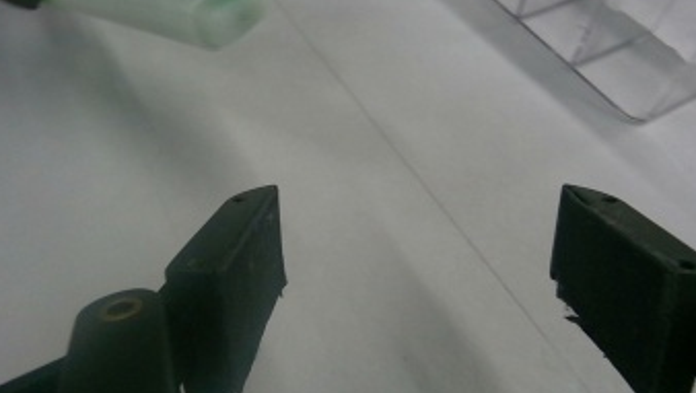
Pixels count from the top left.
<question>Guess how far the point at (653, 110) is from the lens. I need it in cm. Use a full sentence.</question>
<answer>The distance from the camera to the point at (653, 110) is 19.4 cm.</answer>
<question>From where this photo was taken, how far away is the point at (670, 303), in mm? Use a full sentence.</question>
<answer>The range from the camera to the point at (670, 303) is 65 mm.</answer>
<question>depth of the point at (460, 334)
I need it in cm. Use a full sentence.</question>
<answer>The depth of the point at (460, 334) is 14.7 cm.</answer>
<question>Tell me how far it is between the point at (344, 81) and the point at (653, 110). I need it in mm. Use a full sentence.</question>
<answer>The Euclidean distance from the point at (344, 81) to the point at (653, 110) measures 142 mm.</answer>
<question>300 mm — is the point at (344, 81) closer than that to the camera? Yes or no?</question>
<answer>Yes</answer>
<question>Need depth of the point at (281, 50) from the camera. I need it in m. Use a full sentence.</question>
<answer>From the lens, the point at (281, 50) is about 0.223 m away.</answer>
